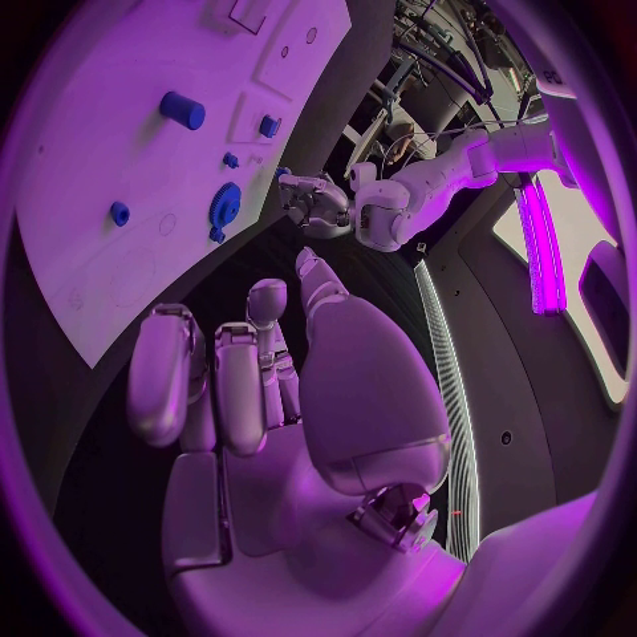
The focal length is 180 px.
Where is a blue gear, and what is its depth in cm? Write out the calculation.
Location: (226, 205)
Edge pixels: (209, 237), (235, 184)
Span in the image = √((235 − 209)² + (237 − 184)²) = 59 px
Real span ≈ 7.7 cm
Distance from the camera = focal length × real span ÷ span in the image = 180 × 7.7 ÷ 59 = 23.5 cm
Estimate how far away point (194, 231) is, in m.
0.206
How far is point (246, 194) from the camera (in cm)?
27.7
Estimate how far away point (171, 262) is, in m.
0.192
